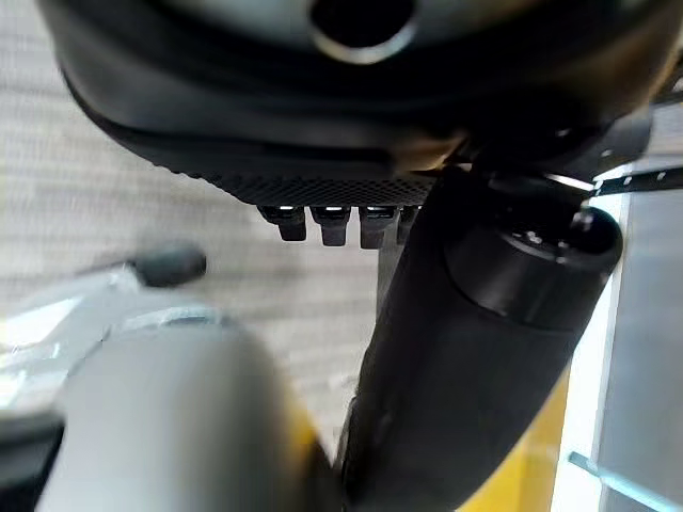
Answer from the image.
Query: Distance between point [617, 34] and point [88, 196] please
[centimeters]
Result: 62.0 cm.
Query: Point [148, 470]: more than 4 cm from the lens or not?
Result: Yes.
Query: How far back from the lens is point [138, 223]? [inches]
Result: 20.0 in.
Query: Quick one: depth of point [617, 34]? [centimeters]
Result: 3.8 cm.
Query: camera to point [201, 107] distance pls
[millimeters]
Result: 49 mm.
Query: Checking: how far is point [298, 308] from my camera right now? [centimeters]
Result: 64.8 cm.
